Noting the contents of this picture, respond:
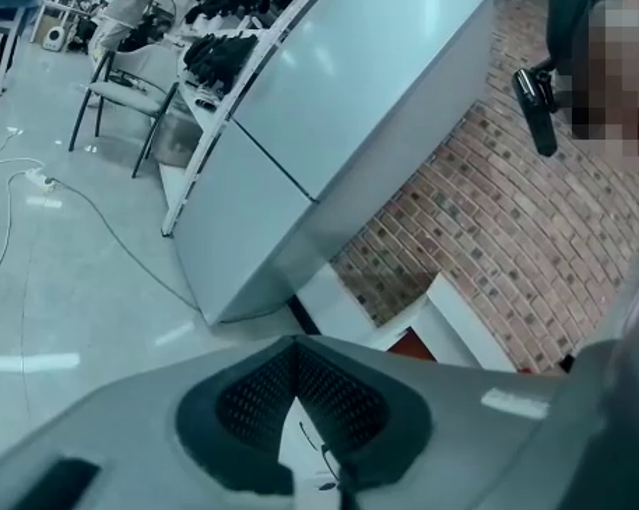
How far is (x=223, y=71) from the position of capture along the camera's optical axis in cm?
53.9

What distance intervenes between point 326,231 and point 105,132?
1.818 meters

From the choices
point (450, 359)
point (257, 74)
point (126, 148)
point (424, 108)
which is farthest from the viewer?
point (126, 148)

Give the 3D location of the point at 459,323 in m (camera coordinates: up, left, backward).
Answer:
(-0.145, -0.291, -0.401)

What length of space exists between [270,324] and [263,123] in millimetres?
901

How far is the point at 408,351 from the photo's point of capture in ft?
1.680

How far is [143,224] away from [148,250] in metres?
0.180

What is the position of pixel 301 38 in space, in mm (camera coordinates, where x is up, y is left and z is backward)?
(703, 33, -482)

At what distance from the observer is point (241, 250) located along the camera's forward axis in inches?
24.96

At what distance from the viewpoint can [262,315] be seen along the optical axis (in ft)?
3.396

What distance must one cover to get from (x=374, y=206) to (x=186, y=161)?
3.656 ft

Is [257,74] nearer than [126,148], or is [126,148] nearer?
[257,74]

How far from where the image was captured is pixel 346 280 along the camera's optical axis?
111.9 cm

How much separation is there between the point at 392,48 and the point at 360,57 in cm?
8.6

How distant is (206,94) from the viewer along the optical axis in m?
0.720

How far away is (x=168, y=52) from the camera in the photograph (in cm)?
80.8

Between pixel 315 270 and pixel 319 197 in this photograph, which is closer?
pixel 319 197

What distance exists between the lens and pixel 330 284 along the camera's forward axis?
1.126 m

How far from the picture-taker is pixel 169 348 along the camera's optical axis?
2.030ft

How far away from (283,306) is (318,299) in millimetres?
207

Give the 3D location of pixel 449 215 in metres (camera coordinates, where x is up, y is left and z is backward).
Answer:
(0.161, -0.576, -0.863)

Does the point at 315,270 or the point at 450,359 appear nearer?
the point at 450,359

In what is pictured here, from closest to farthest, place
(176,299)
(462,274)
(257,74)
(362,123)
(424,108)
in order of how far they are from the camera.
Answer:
(362,123) → (424,108) → (257,74) → (176,299) → (462,274)
